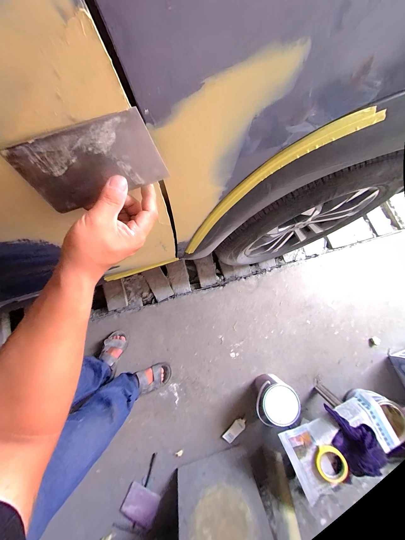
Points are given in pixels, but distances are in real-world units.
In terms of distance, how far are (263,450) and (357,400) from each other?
1.779ft

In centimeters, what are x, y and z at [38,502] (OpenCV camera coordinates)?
(-31.3, 44.5, 37.5)

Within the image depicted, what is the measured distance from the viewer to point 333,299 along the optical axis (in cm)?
112.2

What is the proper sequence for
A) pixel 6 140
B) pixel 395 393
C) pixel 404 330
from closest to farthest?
pixel 6 140 → pixel 395 393 → pixel 404 330

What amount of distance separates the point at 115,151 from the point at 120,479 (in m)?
1.333

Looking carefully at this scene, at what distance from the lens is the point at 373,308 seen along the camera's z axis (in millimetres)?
1126

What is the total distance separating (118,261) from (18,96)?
0.151 m

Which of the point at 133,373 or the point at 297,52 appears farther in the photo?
the point at 133,373

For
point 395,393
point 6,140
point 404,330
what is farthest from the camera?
point 404,330

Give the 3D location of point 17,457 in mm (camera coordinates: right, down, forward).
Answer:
(-182, 185, 193)

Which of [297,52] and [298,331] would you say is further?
[298,331]

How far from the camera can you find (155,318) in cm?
102.5

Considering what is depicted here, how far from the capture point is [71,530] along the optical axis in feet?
2.887

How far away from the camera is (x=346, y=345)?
3.447 ft

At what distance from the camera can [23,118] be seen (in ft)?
0.522

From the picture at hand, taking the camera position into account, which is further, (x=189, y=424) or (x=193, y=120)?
(x=189, y=424)

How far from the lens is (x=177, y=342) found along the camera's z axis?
3.346 ft

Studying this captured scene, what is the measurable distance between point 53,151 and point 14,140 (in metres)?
0.027

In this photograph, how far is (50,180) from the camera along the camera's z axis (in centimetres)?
20.1

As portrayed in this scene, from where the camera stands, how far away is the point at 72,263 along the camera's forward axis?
0.205 m

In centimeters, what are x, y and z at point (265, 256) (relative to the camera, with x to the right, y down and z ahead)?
(34.3, -7.2, 106.0)

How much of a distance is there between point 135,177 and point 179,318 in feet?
2.902

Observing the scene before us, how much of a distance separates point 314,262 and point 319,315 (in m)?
0.304
